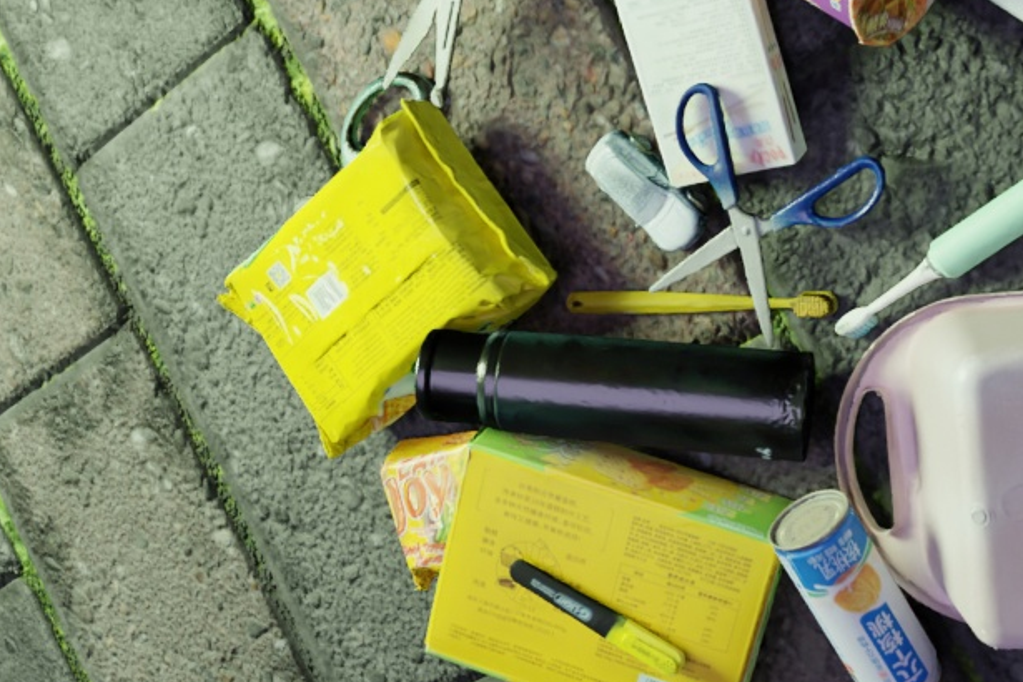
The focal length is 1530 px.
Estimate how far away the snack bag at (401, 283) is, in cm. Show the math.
Edge pixels: (276, 363), (493, 183)
Physical span across the line of sight ≈ 19.1 cm
Span in the image = √((493 - 276)² + (363 - 183)²) = 282 px
Depth = focal length × physical span / span in the image = 1530 × 19.1 / 282 = 103.6 cm
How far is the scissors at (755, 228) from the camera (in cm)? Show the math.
Edge pixels: (676, 104), (881, 198)
Physical span across the line of sight ≈ 13.6 cm
Span in the image = √((881 - 676)² + (198 - 104)²) = 226 px
Depth = focal length × physical span / span in the image = 1530 × 13.6 / 226 = 92.1 cm
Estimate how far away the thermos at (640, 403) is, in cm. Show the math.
Edge pixels: (416, 378), (812, 408)
Physical span across the line of sight ≈ 24.9 cm
Span in the image = √((812 - 416)² + (408 - 378)²) = 397 px
Depth = focal length × physical span / span in the image = 1530 × 24.9 / 397 = 96.0 cm
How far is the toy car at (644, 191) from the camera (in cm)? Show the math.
Edge pixels: (597, 141), (697, 240)
Physical span across the line of sight ≈ 9.0 cm
Span in the image = √((697 - 597)² + (240 - 141)²) = 141 px
Depth = focal length × physical span / span in the image = 1530 × 9.0 / 141 = 97.7 cm
